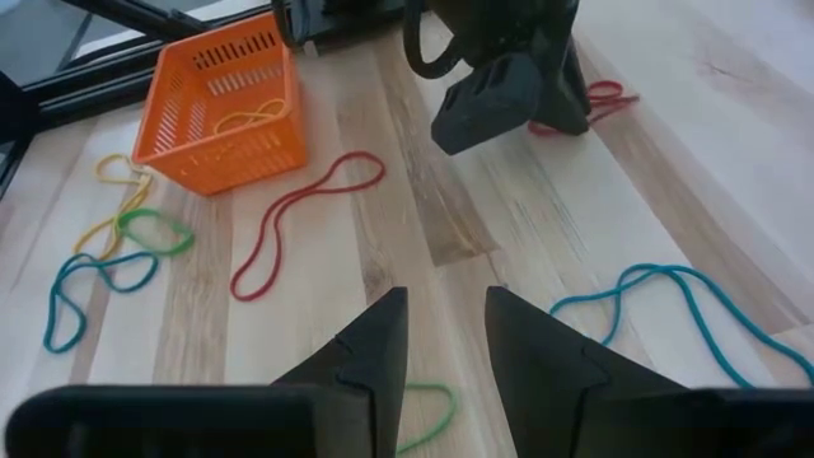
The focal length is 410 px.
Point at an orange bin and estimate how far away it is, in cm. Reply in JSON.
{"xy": [224, 78], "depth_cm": 37.9}
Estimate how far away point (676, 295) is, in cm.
21.0
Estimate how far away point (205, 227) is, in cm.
30.3
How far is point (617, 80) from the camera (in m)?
0.306
